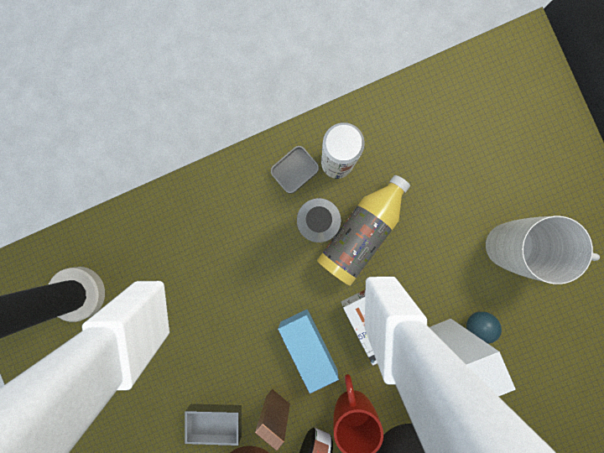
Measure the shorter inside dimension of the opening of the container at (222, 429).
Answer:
5 centimeters.
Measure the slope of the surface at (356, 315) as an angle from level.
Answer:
0 deg.
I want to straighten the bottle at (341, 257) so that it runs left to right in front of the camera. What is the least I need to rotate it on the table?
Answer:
54 deg.
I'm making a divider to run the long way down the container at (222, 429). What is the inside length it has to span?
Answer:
8 centimeters.
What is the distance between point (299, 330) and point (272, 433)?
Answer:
14 centimeters.
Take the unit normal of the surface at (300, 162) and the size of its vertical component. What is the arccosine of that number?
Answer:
0 deg.
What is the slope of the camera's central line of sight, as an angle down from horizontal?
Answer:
87 deg.
